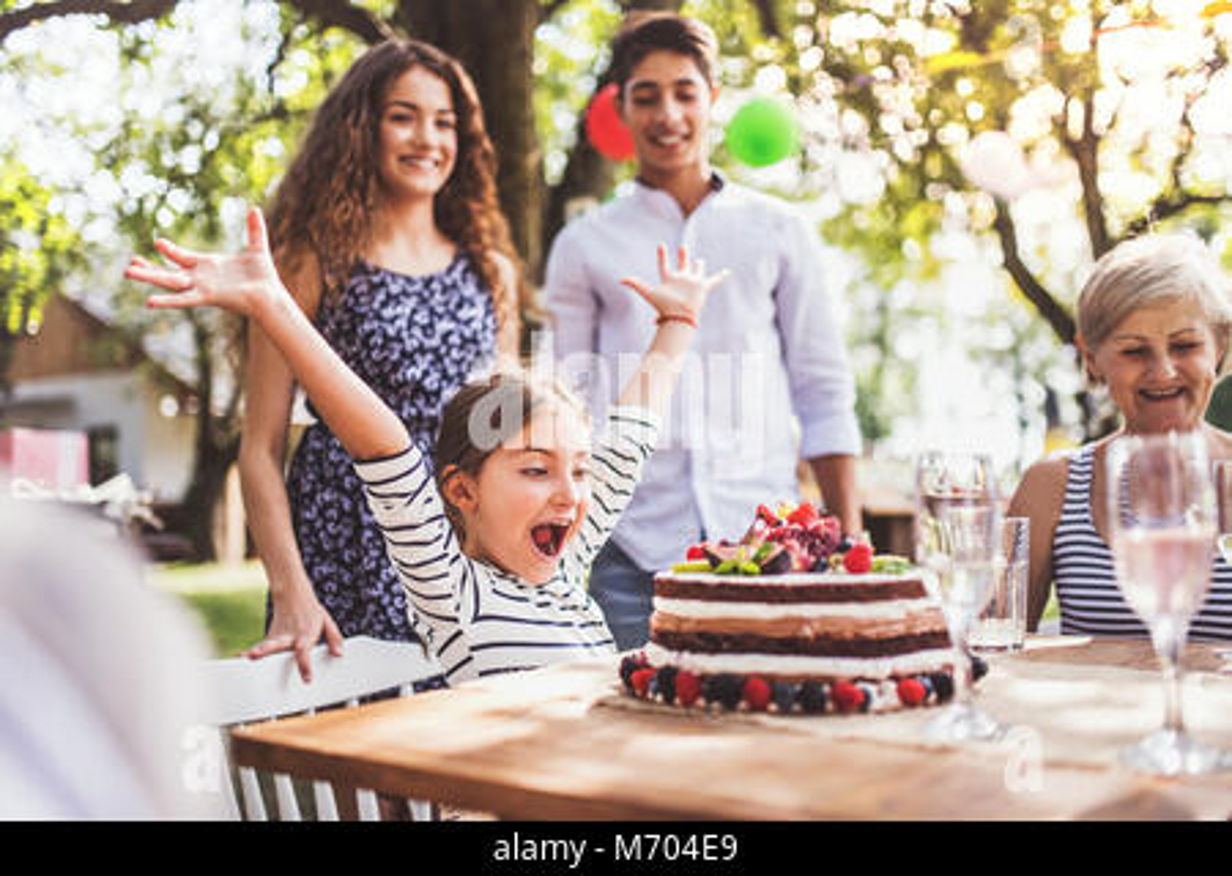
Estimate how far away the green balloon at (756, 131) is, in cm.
523.4
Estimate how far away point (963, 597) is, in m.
1.653
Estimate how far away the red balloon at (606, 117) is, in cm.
576.2
